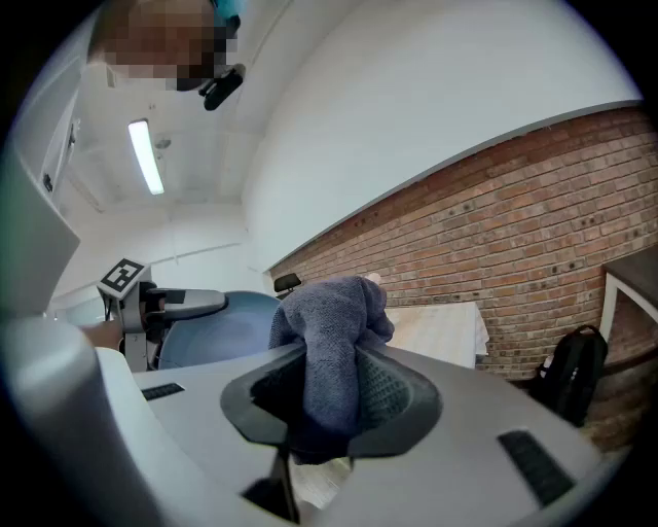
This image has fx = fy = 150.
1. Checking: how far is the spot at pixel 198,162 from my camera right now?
around 204.7 centimeters
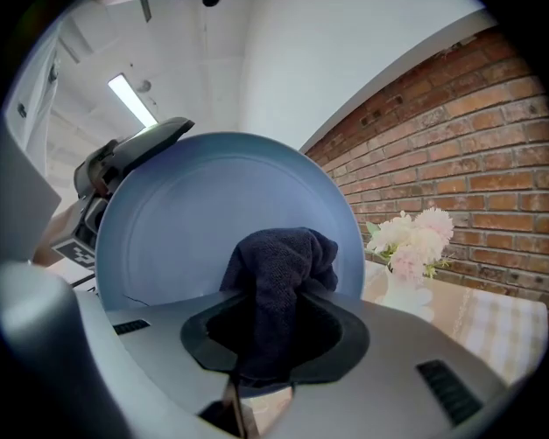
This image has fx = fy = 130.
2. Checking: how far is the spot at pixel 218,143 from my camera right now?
around 13.9 centimeters
